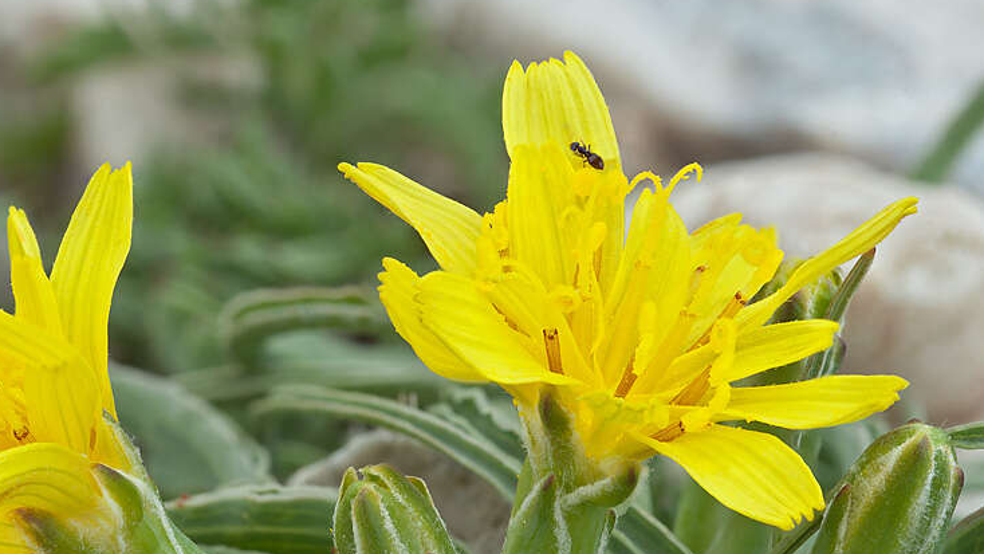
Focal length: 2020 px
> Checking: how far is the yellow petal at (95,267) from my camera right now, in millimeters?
Maybe 129 millimeters.
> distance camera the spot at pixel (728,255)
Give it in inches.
Somewhere near 4.9 inches.
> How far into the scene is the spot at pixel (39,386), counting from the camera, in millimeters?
Around 123 millimeters.
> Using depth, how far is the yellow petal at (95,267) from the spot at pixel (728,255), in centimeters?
Just about 4.0 centimeters.
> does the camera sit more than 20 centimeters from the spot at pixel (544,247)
No.
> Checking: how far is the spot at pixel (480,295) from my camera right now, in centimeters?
Close to 12.2 centimeters.
